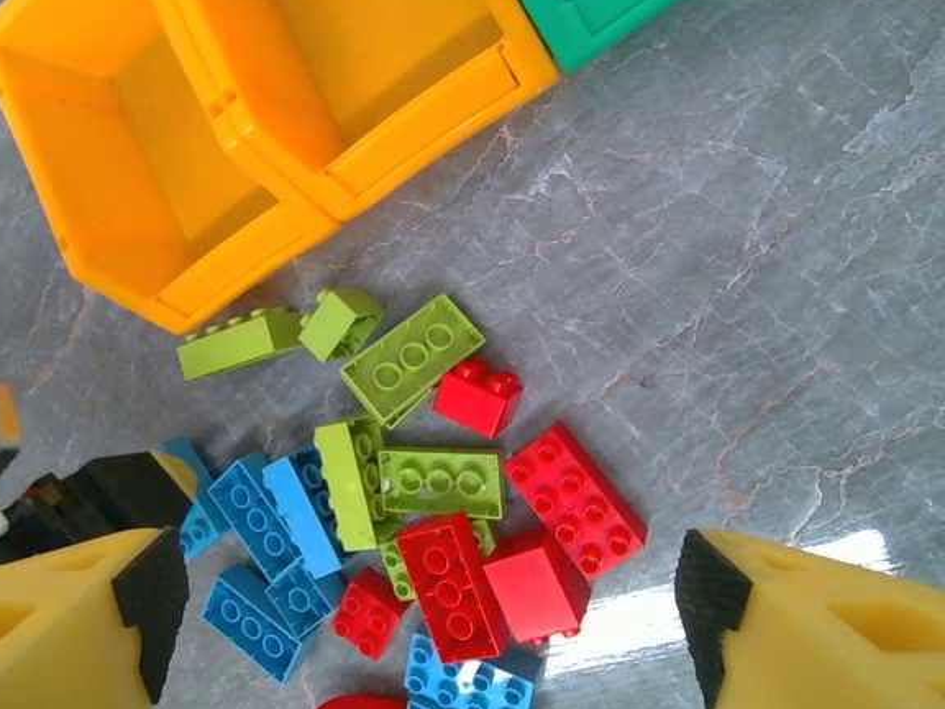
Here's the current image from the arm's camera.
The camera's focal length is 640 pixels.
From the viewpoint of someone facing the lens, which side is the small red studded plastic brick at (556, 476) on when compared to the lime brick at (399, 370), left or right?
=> Left.
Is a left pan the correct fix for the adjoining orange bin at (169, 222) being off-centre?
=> Yes.
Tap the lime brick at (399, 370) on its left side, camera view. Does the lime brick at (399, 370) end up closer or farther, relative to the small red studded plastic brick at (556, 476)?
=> Closer.
